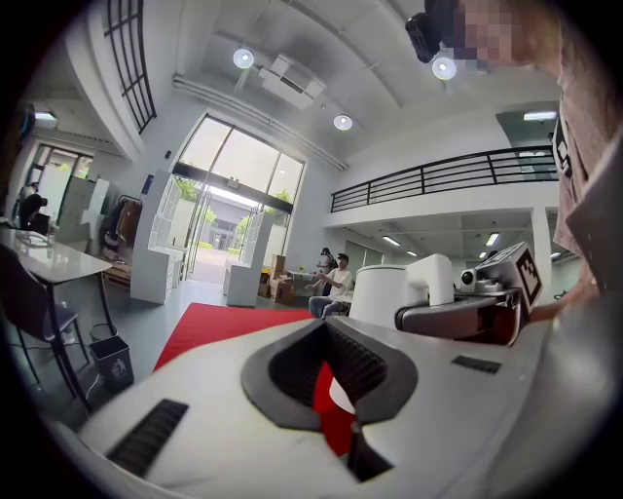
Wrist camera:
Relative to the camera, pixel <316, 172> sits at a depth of 436.1 centimeters.
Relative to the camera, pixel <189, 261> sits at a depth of 272.9 centimeters.
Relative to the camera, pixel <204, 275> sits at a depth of 301.4 centimeters.
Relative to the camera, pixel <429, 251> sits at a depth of 549.1 centimeters.
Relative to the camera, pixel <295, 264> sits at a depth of 397.3 centimeters.
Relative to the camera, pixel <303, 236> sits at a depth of 412.4 centimeters.
